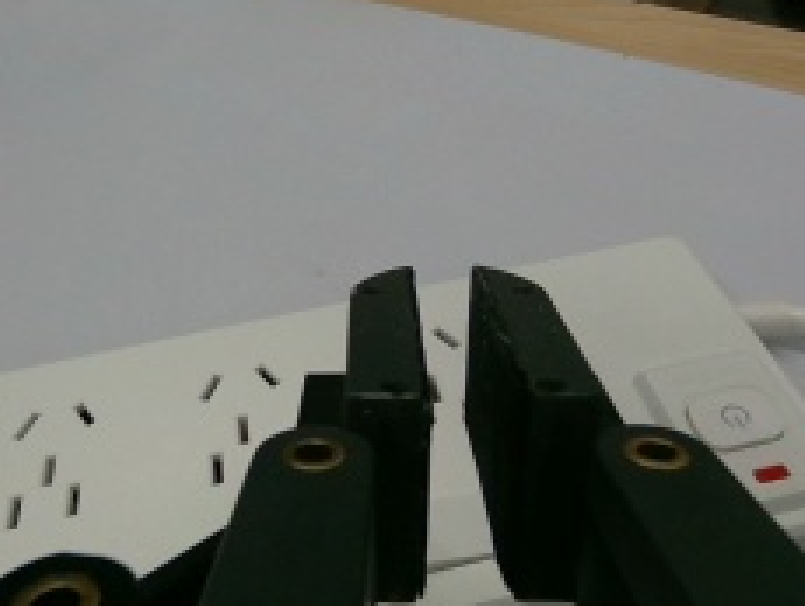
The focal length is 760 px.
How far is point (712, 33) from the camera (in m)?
0.37
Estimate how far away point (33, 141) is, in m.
0.32
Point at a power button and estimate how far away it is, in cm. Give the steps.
Location: (736, 418)
Opposite edges: (693, 426), (775, 409)
Size in the image = √((775 - 693)² + (426 - 409)²) = 84 px
Physical size ≈ 1.8 cm
Distance from the camera = focal length · physical size / size in the image = 760 · 1.8 / 84 = 16.3 cm
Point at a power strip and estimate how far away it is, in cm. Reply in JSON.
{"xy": [82, 453], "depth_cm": 16.9}
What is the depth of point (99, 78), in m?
0.35
